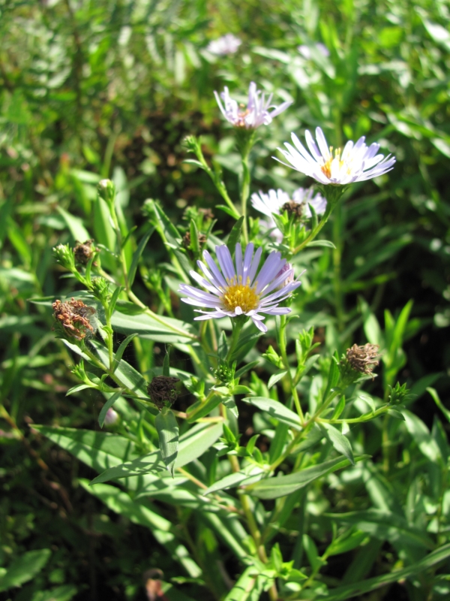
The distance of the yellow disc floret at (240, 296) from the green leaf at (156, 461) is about 48 millimeters.
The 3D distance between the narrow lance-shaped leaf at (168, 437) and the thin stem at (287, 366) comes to 39 millimeters.
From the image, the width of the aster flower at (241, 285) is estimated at 32 millimeters.
